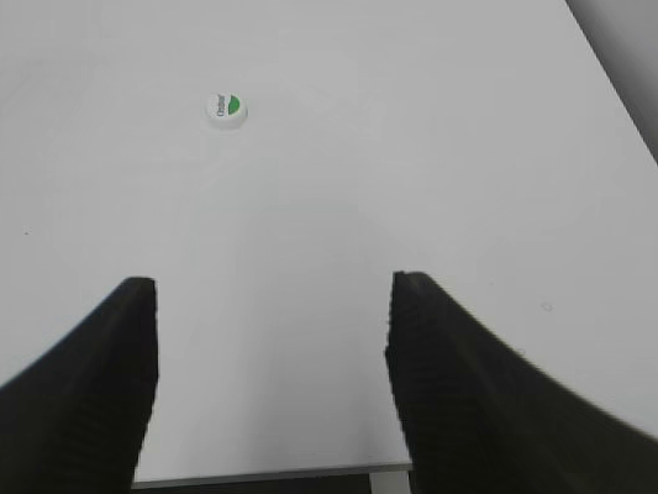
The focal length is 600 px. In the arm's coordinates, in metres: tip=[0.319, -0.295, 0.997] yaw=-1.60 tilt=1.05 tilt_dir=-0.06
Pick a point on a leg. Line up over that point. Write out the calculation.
Leg: pixel (390, 492)
Spot straight below the gripper: below the image
Error right in the image ≈ 0.078 m
Error up in the image ≈ 0.010 m
Image right, in the arm's axes = (cos(yaw), sin(yaw)) = (cos(-1.60), sin(-1.60)) = (-0.029, -1.000)
Image up, in the arm's axes = (-sin(yaw), cos(yaw)) = (1.000, -0.029)
Move = error right × image right + error up × image up = 0.078 × (-0.029, -1.000) + 0.010 × (1.000, -0.029) = (0.008, -0.078) m
Target = tip + move = (0.319, -0.295) + (0.008, -0.078) = (0.327, -0.373) m
Length of the move = √(0.008² + (-0.078)²) = 0.078 m
Lined up already (within 0.02 m)? 0.078 ≥ 0.02, so no
